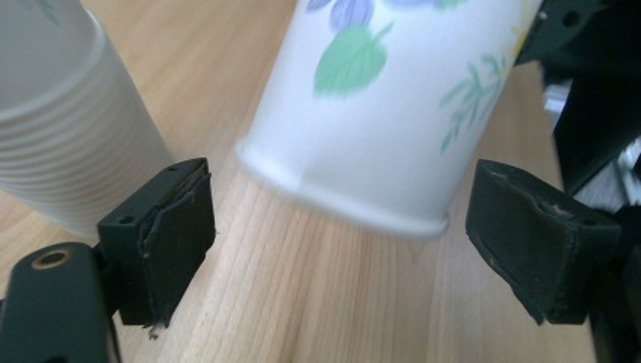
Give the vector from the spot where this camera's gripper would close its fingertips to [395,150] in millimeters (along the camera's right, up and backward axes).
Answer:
(5, 13, 45)

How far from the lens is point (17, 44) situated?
0.320 feet

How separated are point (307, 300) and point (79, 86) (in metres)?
0.140

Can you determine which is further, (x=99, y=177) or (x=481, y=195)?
(x=99, y=177)

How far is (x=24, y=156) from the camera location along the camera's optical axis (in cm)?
11.8

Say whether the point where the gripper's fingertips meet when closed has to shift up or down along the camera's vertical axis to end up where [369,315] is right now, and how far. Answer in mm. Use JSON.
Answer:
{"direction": "down", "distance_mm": 65}

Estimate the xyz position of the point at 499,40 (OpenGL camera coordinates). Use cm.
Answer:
(3.5, 2.7, -6.3)

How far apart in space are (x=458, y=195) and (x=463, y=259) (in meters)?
0.045

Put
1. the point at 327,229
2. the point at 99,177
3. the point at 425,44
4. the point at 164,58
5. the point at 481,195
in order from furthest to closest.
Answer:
1. the point at 164,58
2. the point at 327,229
3. the point at 99,177
4. the point at 481,195
5. the point at 425,44

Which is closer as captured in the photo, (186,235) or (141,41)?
(186,235)

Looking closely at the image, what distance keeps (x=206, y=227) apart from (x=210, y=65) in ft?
0.701

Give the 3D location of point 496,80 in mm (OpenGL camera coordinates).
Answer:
(36, 20, -66)

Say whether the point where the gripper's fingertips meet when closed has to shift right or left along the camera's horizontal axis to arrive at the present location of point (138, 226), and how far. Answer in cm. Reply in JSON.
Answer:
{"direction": "left", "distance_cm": 4.6}

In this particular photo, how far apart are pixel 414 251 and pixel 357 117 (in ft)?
0.488

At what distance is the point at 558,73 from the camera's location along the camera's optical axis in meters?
0.315

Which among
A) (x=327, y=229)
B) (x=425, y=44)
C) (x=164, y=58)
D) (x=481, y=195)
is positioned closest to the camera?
(x=425, y=44)

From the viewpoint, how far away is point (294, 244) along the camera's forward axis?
19.2 centimetres

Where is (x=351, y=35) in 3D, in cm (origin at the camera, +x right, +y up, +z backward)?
(0.6, 2.8, -6.3)

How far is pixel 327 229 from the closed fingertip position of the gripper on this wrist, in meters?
0.089

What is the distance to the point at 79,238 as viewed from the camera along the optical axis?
184 mm

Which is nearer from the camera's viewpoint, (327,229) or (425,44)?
(425,44)

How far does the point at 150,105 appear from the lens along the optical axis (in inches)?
9.39

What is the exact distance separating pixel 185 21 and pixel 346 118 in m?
0.291

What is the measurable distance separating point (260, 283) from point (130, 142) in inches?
3.78

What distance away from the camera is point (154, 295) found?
65 mm

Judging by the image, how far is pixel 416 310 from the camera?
0.580 feet

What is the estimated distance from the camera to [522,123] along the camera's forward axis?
26.3 centimetres
